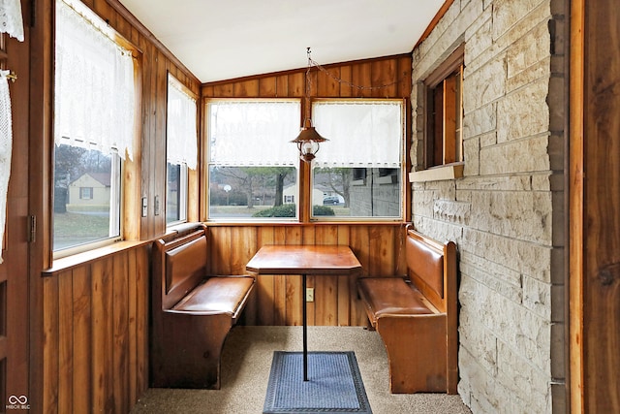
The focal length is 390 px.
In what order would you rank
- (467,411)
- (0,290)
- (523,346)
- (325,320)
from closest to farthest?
(0,290), (523,346), (467,411), (325,320)

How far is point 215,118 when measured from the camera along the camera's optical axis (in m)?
3.55

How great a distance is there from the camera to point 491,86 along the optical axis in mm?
1962

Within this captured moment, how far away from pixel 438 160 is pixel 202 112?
6.87ft

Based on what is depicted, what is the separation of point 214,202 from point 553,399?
290 centimetres

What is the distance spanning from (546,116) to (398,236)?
205 centimetres

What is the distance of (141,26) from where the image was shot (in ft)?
7.63

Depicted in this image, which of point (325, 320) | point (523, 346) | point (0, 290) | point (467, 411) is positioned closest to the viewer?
point (0, 290)

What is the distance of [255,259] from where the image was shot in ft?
8.98

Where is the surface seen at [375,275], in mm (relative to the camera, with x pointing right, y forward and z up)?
(581, 3457, -611)

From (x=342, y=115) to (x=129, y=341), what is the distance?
8.00ft

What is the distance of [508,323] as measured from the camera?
5.95 feet

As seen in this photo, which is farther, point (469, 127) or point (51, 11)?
point (469, 127)

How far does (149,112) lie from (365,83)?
74.6 inches

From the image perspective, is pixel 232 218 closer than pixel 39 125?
No

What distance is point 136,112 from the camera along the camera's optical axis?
7.70 ft

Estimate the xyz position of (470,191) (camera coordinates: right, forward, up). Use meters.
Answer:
(0.91, 2.22, 0.09)

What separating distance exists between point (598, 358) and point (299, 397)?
157cm

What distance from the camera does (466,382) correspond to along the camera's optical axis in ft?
7.61

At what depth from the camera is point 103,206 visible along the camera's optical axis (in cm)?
218

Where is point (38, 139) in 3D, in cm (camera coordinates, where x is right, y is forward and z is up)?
(-105, 151, 26)

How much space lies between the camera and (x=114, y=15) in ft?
6.75

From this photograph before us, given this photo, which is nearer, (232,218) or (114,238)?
(114,238)
